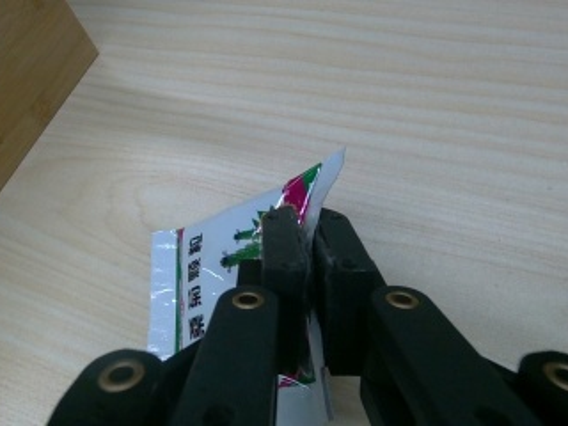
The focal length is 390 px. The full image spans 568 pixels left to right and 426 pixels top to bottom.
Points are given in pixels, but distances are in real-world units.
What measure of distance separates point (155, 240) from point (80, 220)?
3.5cm

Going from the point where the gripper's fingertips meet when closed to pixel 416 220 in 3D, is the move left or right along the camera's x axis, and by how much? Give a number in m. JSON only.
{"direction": "right", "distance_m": 0.042}

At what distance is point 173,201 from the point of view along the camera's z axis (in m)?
0.152

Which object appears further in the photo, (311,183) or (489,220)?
(489,220)

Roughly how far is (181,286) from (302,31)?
139mm

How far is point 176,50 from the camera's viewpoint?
0.194 metres

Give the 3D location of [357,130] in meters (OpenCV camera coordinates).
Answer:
(0.030, -0.034, 0.158)

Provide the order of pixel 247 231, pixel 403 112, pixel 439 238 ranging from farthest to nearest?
pixel 403 112 > pixel 439 238 > pixel 247 231

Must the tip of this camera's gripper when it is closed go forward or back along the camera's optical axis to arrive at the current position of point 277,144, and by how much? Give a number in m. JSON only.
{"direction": "forward", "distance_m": 0.047}

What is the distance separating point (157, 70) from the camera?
0.618 ft

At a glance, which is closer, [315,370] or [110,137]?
[315,370]

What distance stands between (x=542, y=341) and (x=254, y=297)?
0.092m

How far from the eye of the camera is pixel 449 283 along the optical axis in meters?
0.124

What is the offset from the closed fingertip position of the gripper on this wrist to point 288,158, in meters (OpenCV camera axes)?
(-0.002, -0.028, 0.043)

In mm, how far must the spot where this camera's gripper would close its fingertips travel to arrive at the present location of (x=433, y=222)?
52

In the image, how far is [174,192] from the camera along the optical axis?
154 mm

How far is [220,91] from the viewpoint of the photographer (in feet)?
0.581

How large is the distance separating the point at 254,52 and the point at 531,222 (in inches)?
5.43

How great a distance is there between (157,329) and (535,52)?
0.185 meters

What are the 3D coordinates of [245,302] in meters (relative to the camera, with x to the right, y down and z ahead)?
(-0.007, 0.016, 0.071)

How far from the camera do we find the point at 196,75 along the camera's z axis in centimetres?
18.4

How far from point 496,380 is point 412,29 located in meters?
0.172

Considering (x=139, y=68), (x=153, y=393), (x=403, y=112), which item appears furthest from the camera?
(x=139, y=68)

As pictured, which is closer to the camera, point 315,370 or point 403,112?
point 315,370

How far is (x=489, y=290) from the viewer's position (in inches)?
4.78

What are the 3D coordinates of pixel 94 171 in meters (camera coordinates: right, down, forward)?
(-0.082, -0.018, 0.163)

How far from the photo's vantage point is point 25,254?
14.7 centimetres
